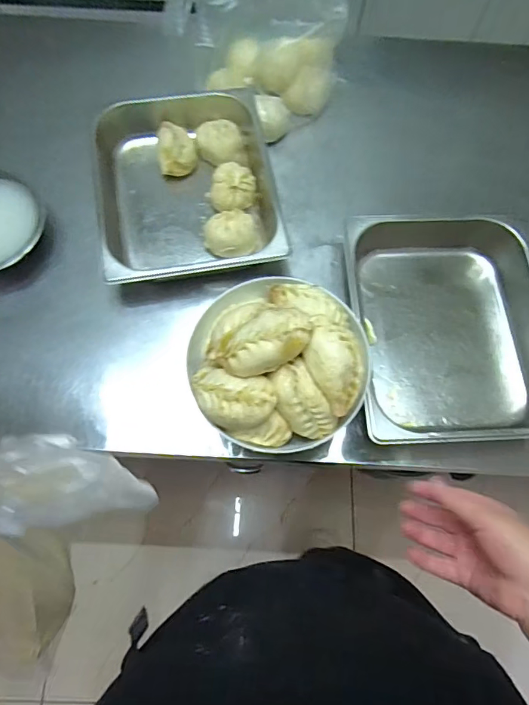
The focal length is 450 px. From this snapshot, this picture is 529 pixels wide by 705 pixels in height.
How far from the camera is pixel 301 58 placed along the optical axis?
28.00 inches

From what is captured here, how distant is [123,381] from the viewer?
623 mm

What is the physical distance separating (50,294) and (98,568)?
91.7 cm

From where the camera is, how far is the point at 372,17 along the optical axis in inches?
60.04

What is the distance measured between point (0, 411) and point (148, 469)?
0.783 m

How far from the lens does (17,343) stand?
628 millimetres

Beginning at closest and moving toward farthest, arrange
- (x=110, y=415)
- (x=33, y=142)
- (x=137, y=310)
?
(x=110, y=415) < (x=137, y=310) < (x=33, y=142)

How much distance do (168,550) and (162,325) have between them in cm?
90.8

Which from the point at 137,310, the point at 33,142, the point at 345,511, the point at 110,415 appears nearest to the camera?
the point at 110,415

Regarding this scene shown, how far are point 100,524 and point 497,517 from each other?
3.806ft

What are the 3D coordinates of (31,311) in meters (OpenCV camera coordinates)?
(-0.336, -0.059, 0.651)

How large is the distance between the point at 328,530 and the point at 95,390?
919 mm

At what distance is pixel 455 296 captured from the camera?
683 mm

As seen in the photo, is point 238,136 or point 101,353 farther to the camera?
point 238,136

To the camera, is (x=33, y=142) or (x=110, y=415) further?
(x=33, y=142)

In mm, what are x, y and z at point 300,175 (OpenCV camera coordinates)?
(59, -295, 750)

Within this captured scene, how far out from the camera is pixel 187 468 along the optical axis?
1.361 metres

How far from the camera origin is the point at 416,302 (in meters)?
0.673

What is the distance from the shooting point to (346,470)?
1328 millimetres

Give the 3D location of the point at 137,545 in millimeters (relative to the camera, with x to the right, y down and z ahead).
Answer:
(-365, 553, 1292)

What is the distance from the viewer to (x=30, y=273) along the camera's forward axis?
0.672 meters

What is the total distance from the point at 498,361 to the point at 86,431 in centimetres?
57.4
